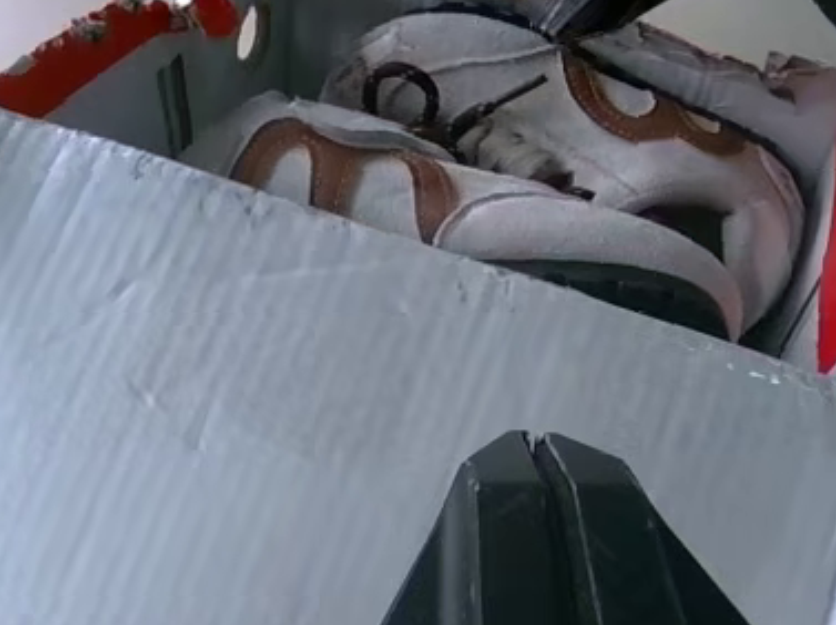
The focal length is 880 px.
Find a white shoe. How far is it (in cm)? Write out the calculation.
Location: (344, 162)
Endpoints: (222, 122), (739, 294)
Apparent size = sqrt((739 - 222)^2 + (294 - 122)^2) = 545 px
Real size: about 12.6 cm
Depth = focal length * real size / apparent size = 880 * 12.6 / 545 = 20.3 cm
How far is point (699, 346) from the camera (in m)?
0.135
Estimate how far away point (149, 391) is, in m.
0.140
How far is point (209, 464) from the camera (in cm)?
13.6
